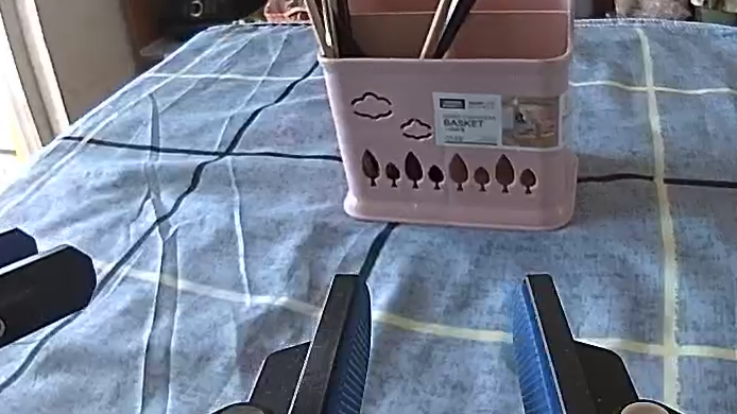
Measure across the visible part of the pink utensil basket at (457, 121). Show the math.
Real span ≈ 14.0 cm
Opposite edges: (329, 99), (567, 95)
Span in pixels = √((567 − 329)² + (99 − 95)²) = 238 px
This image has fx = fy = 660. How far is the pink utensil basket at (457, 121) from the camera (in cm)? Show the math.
Distance from the camera = focal length × real span ÷ span in pixels = 660 × 14.0 ÷ 238 = 38.8 cm
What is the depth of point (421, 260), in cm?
36.9
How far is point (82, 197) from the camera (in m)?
0.461
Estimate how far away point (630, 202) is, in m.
0.399
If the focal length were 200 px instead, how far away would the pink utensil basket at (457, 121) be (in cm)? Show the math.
Distance from the camera = focal length × real span ÷ span in pixels = 200 × 14.0 ÷ 238 = 11.8 cm
